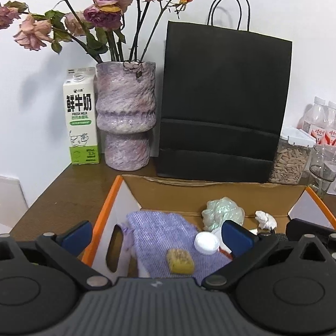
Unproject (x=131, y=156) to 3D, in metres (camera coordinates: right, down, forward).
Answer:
(-0.083, -0.025, 0.449)

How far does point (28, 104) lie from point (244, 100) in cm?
62.0

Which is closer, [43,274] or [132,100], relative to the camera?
[43,274]

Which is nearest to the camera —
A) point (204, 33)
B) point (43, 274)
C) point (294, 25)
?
point (43, 274)

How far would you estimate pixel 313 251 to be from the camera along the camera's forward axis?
0.240 ft

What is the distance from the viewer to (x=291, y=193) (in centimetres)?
31.4

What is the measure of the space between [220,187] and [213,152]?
0.13 metres

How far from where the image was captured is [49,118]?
0.54 m

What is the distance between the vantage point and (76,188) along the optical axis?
389 mm

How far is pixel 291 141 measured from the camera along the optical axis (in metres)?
0.39

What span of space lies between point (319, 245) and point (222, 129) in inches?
13.82

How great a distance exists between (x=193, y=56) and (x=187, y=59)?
14 mm

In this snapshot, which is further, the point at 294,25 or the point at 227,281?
the point at 294,25

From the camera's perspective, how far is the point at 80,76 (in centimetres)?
39.0

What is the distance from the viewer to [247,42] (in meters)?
0.32

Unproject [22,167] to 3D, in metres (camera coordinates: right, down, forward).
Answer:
(-0.554, -0.005, 0.635)

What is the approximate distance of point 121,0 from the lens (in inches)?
9.07
